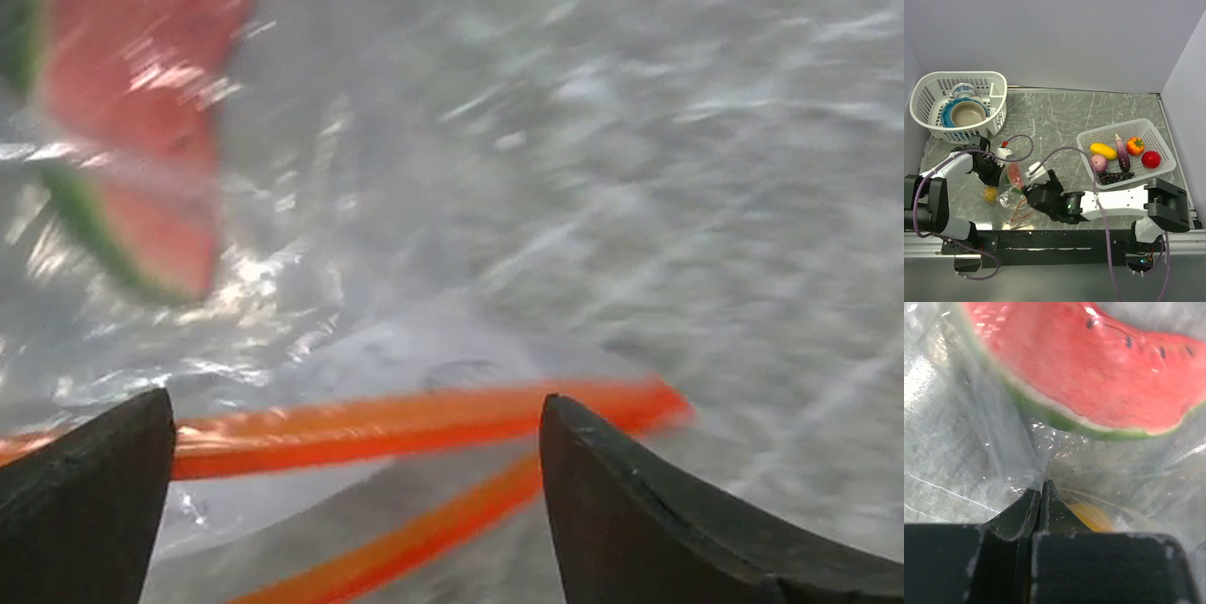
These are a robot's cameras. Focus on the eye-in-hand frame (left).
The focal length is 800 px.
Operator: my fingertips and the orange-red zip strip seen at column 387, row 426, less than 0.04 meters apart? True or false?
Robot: false
